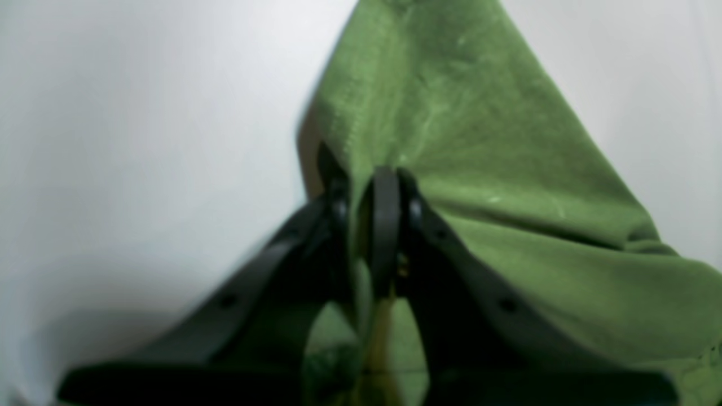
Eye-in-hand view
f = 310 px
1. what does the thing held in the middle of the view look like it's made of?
it looks like soft, thin fabric.
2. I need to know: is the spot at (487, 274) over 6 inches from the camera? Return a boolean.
false
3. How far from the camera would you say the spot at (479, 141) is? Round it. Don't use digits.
five inches
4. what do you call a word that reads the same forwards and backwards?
a palindrome
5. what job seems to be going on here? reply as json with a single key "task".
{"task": "handling or folding a green piece of cloth"}
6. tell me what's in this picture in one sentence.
a close-up of dark gripper fingers at a crumpled green cloth, with a plain pale surface behind it.
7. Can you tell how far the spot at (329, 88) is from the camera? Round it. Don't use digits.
four inches
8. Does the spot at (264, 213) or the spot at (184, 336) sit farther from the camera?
the spot at (264, 213)
